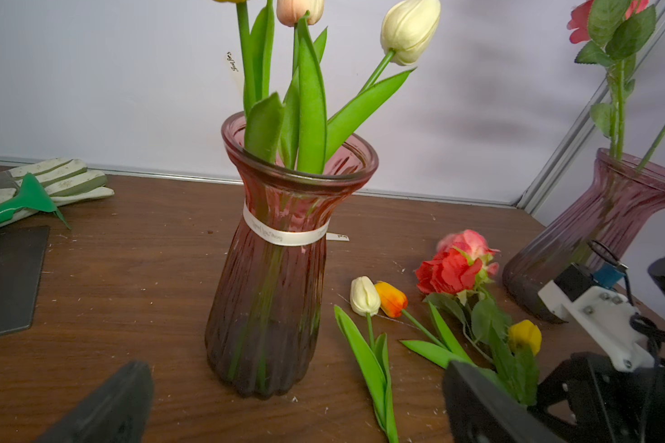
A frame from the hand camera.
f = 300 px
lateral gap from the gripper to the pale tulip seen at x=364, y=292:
Right: 8.5 centimetres.
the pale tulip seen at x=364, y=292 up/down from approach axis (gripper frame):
Down: 18.0 centimetres.
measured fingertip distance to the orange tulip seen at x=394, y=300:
31.2 centimetres.
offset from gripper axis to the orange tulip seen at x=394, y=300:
Right: 12.3 centimetres, then down: 18.9 centimetres.
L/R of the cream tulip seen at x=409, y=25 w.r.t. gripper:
Right.
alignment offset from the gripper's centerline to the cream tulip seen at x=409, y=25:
Right: 7.6 centimetres, then up: 9.0 centimetres.
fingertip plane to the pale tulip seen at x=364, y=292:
21.7 centimetres.
